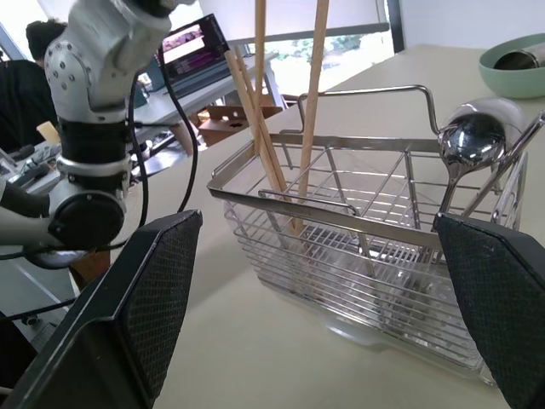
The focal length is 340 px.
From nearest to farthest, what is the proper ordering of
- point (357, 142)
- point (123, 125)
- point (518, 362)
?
point (518, 362)
point (357, 142)
point (123, 125)

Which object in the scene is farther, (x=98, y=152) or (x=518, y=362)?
(x=98, y=152)

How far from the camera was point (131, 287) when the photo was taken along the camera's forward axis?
60 millimetres

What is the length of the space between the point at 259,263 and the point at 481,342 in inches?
10.03

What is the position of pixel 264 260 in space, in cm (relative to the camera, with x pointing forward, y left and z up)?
(33.1, 0.4, -5.5)

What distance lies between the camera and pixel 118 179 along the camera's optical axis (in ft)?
1.121

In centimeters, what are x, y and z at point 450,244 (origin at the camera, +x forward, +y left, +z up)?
(9.4, -5.1, -1.1)

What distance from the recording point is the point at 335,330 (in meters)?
0.294

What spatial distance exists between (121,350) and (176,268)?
2.3cm

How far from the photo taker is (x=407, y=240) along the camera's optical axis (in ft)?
0.563

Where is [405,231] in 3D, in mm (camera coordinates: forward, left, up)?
(170, -69, -14)

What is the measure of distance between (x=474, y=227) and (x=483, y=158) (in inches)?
4.83

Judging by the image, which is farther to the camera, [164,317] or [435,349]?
[435,349]

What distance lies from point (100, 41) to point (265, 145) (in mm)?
150

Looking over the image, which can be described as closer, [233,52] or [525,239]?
[525,239]

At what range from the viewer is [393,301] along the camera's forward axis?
237mm

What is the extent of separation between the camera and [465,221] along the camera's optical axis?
0.089 m

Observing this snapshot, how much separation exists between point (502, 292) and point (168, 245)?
0.073m

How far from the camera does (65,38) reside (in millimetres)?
267

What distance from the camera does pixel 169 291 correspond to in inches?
2.93

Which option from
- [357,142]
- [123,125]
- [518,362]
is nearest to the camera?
[518,362]

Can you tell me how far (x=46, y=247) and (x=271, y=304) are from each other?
234 mm

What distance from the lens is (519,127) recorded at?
0.584 ft
